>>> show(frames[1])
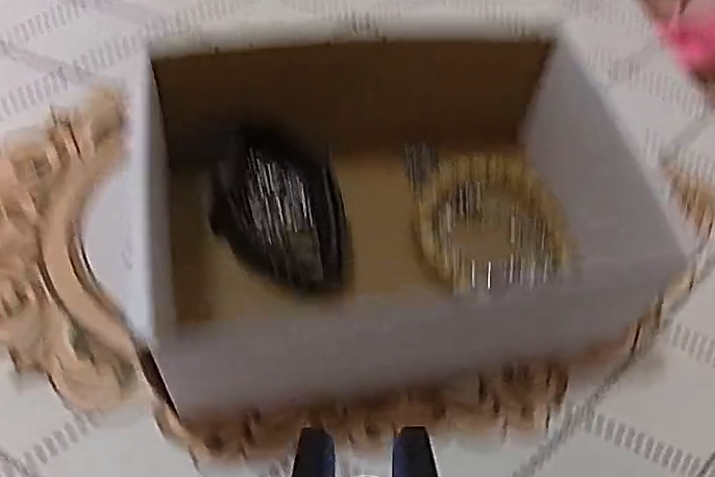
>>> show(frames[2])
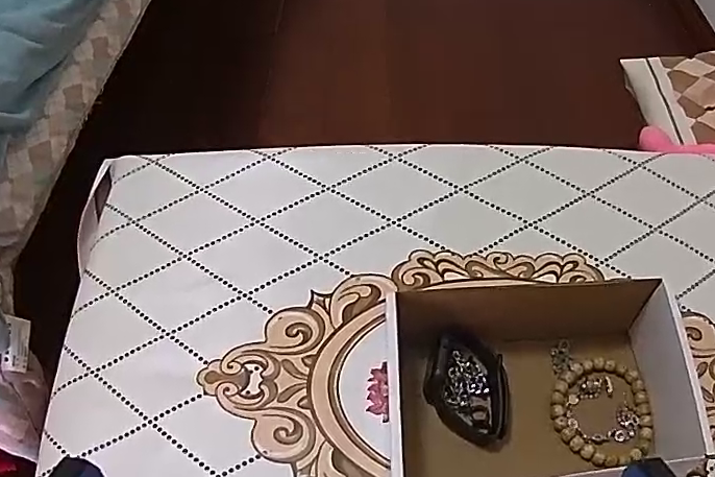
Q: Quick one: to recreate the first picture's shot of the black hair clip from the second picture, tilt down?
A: Yes
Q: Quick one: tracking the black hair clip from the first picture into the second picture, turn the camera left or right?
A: Right
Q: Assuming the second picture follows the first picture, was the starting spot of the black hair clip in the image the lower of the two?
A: No
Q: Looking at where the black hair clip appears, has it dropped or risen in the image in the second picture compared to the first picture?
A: Dropped
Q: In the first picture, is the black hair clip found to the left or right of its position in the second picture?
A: Left
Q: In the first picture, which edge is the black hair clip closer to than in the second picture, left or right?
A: Left
